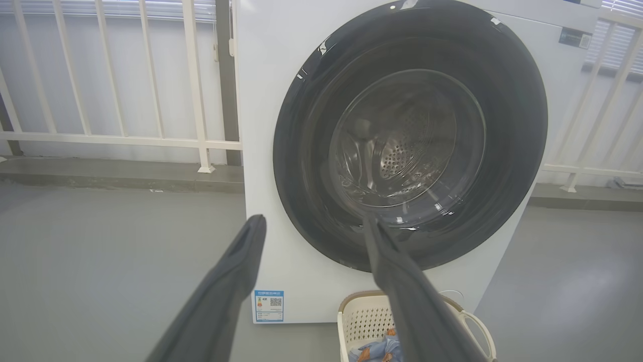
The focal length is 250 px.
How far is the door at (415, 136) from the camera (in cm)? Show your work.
Physical size ≈ 47.4 cm
Edges: (274, 136), (546, 136)
Apparent size = 546 - 274 = 272 px
Depth = focal length * physical size / apparent size = 250 * 47.4 / 272 = 43.6 cm
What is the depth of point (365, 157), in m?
0.493
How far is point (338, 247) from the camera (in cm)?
49.7
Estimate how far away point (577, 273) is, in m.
0.926
